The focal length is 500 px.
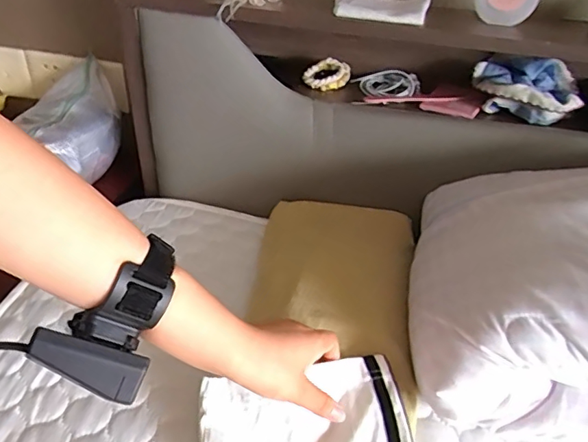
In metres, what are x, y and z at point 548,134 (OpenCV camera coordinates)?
(0.287, -0.097, 0.569)

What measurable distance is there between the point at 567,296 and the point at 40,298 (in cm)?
51.0

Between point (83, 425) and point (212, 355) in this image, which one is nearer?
point (212, 355)

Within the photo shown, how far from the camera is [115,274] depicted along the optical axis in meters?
0.297

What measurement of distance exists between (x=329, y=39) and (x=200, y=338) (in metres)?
0.456

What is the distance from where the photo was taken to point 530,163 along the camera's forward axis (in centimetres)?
57.1

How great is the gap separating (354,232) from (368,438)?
0.267m

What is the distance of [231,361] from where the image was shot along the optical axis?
34.6 centimetres

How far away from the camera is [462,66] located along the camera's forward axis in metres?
0.654

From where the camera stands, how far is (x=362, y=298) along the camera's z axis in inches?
20.76

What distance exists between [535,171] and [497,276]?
0.202 metres

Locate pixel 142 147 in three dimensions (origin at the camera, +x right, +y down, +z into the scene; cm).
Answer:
(-21.0, -10.2, 69.8)

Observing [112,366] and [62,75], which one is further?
[62,75]

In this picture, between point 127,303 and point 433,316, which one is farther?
point 433,316

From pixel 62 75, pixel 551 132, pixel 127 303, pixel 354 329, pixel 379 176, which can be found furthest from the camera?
pixel 62 75

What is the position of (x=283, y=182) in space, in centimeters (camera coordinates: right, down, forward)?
(-1.4, -4.9, 65.2)

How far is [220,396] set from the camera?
1.421 feet

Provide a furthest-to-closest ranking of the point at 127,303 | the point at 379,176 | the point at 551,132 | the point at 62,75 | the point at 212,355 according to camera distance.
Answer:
1. the point at 62,75
2. the point at 379,176
3. the point at 551,132
4. the point at 212,355
5. the point at 127,303

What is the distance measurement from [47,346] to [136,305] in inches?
2.20

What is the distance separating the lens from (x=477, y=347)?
1.315 feet

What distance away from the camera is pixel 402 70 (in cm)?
66.1

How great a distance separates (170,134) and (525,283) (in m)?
0.450

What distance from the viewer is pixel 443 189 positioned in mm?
609
